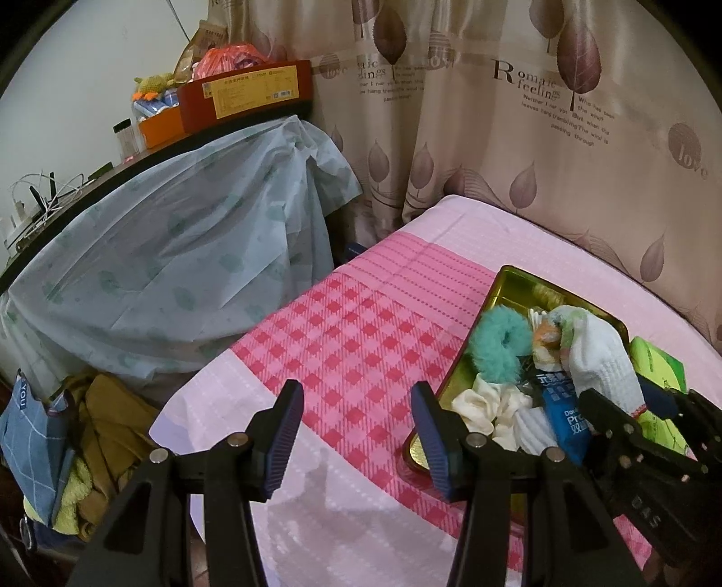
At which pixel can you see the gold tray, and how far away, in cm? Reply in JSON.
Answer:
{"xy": [519, 275], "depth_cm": 26.5}

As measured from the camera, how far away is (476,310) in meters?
0.293

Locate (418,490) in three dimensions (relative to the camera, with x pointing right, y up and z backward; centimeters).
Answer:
(4.6, -13.3, -17.1)

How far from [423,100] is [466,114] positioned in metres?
0.102

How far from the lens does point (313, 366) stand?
25.4 centimetres

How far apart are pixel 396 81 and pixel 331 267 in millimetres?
601

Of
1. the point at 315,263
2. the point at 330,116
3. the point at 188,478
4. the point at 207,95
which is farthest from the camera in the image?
the point at 315,263

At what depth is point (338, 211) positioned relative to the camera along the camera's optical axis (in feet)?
2.761

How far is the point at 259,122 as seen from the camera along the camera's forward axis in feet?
1.760

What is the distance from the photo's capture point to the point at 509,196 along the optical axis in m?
0.440

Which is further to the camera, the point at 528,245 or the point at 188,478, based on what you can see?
the point at 528,245

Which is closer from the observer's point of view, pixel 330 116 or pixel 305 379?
pixel 305 379

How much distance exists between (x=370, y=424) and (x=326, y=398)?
1.76 inches

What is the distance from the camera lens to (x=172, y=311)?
0.563m

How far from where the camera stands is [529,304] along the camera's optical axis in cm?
27.5

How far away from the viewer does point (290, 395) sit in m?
0.105

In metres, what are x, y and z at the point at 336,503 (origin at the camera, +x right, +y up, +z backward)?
(-0.014, -0.141, -0.167)

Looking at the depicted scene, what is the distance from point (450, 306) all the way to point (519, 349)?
100mm
